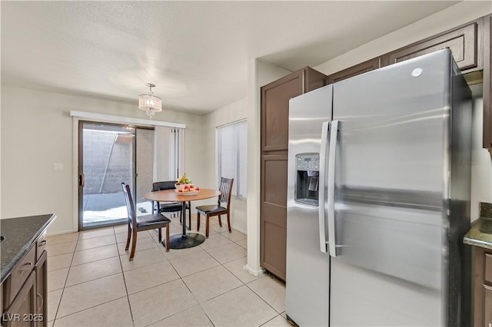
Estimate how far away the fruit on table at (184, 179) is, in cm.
358.6
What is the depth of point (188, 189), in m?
3.33
